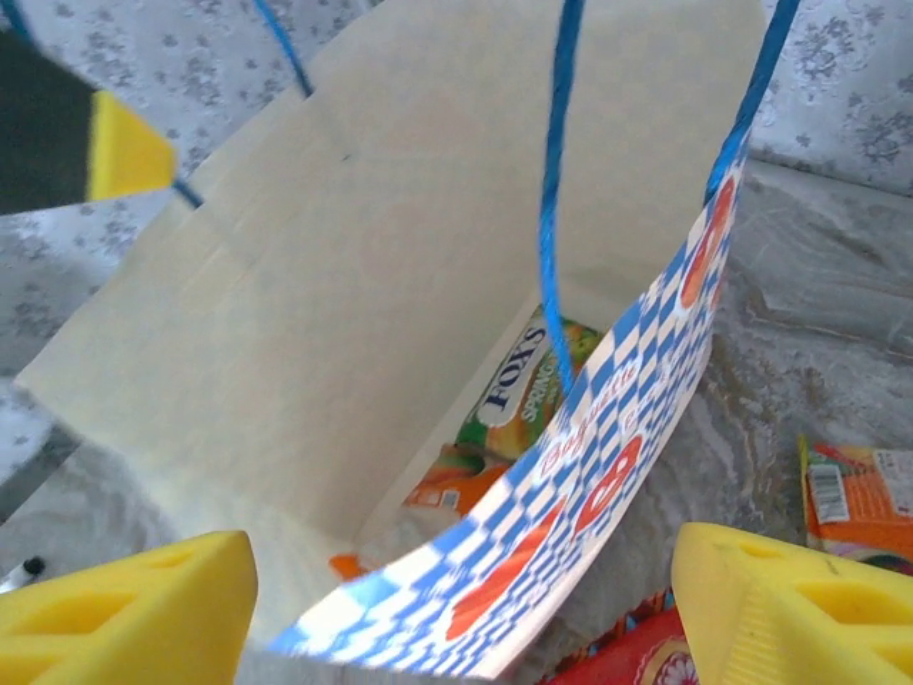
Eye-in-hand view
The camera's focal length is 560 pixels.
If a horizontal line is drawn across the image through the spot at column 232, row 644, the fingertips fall above it.
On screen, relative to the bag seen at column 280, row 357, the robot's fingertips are lower.
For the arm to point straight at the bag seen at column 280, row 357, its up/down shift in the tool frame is 7 cm down.
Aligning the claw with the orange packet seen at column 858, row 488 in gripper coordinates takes 23 cm right and 14 cm down.
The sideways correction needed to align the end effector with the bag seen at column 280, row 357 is 10 cm left.
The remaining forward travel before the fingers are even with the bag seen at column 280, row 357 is 22 cm.
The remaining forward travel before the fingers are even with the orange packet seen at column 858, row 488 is 18 cm.
